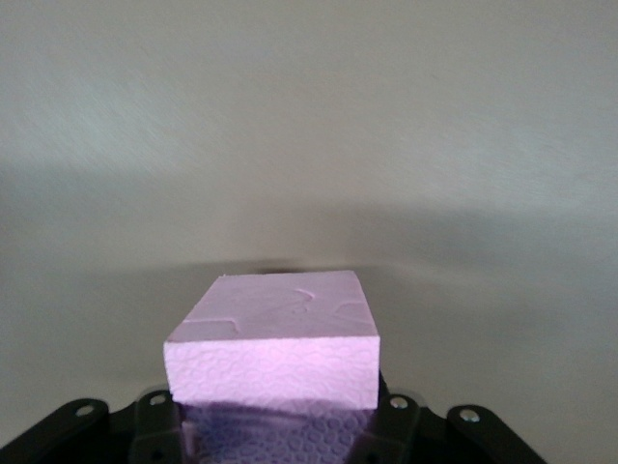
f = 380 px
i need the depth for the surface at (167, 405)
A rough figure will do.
In this image, the depth of the surface at (167, 405) is roughly 11 cm.
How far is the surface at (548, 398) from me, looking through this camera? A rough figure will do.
The distance from the camera to the surface at (548, 398) is 23 cm.
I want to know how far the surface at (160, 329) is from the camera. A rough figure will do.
The camera is separated from the surface at (160, 329) by 20 cm.
